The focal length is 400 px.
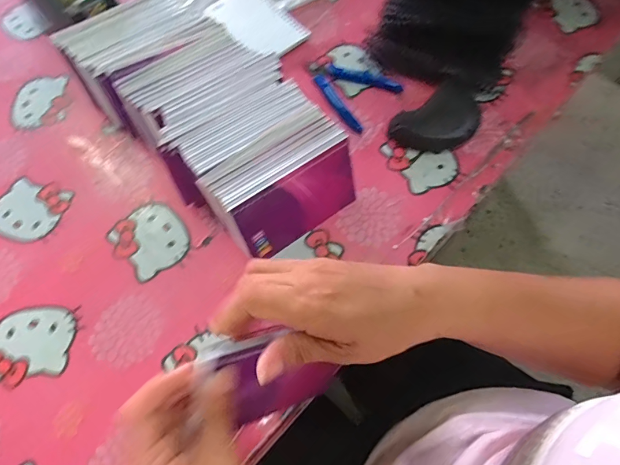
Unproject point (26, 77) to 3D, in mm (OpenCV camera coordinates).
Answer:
(-368, -202, 481)

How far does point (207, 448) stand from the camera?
0.218 metres

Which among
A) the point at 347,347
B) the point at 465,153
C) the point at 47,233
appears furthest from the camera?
the point at 465,153

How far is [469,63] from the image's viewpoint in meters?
0.495

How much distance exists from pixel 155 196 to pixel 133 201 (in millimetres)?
24

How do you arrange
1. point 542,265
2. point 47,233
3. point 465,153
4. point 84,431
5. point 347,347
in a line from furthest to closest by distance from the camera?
point 542,265 > point 465,153 > point 47,233 > point 84,431 > point 347,347

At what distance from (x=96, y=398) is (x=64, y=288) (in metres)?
0.113

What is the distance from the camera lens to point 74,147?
1.425 ft

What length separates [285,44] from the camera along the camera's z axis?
52.3 centimetres

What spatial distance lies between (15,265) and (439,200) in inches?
17.53

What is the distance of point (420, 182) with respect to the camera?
17.41 inches

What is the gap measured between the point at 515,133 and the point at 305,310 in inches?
14.86

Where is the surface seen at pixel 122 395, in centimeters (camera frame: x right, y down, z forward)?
(-16.6, 14.4, 33.5)

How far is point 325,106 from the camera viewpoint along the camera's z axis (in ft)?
1.563

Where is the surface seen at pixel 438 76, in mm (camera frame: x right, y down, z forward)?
(149, -184, 482)

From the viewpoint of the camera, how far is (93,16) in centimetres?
41.6

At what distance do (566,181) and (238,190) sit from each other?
1.376 meters

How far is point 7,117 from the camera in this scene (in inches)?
17.78

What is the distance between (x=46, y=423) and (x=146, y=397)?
7.45 inches

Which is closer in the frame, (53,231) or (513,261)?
(53,231)

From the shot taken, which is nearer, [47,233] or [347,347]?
[347,347]

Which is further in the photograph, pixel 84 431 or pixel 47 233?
pixel 47 233

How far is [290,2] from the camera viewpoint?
0.544 metres
